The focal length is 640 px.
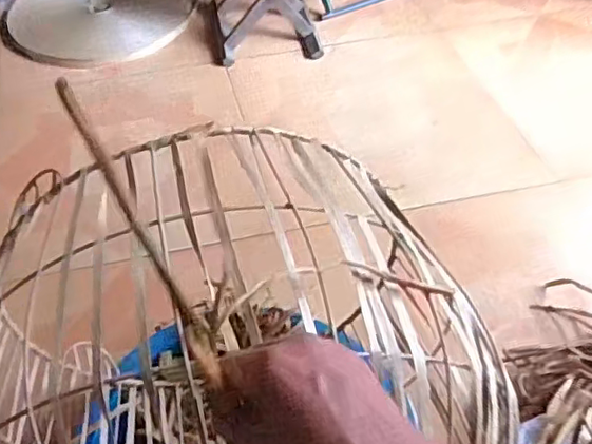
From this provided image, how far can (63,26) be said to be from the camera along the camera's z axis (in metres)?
1.67

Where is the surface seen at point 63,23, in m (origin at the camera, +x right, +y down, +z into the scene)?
(-0.648, -0.555, 1.678)

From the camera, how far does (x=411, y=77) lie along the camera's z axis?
5.265 ft

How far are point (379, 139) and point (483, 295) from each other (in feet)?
1.55

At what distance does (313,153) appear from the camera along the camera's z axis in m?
0.64

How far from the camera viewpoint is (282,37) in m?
1.65

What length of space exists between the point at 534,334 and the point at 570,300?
0.12 metres

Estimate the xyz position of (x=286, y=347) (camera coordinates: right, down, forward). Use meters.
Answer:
(-0.007, 0.070, 0.370)

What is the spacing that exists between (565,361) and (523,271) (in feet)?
0.86

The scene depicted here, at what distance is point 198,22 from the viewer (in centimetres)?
162.8

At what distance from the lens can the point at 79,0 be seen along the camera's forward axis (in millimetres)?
1744

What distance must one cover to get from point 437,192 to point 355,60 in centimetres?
45.7

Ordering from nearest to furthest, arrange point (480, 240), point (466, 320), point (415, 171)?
point (466, 320) < point (480, 240) < point (415, 171)

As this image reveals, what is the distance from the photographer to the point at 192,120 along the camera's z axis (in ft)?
4.78

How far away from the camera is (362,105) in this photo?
1.57m

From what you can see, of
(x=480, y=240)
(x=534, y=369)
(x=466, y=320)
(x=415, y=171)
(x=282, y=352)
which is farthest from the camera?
(x=415, y=171)

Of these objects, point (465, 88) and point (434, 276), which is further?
point (465, 88)

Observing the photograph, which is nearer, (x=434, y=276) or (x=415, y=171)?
(x=434, y=276)

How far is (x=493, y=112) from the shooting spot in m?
1.53

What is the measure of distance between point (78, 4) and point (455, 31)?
3.544ft

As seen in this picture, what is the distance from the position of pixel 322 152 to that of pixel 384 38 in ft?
3.68

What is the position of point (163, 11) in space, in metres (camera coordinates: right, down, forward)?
(-0.374, -0.595, 1.716)
